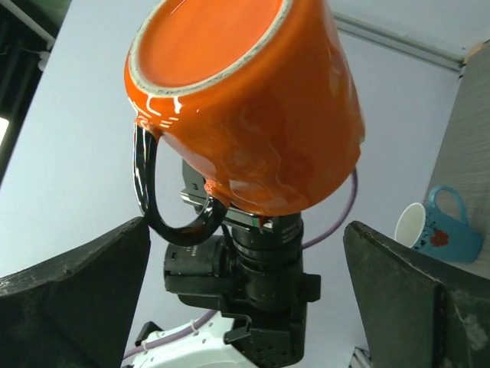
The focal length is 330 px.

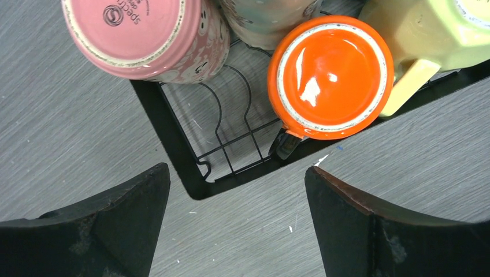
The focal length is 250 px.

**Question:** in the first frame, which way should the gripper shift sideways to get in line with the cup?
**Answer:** right

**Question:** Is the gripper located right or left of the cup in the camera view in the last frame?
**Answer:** left

